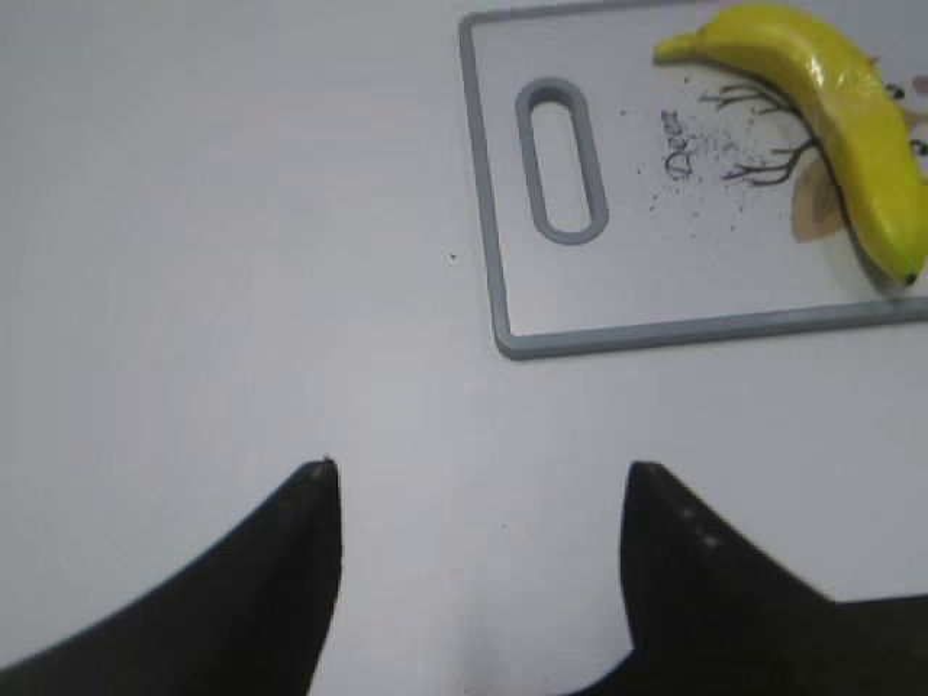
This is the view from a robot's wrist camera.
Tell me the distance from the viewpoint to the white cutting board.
36.9 cm
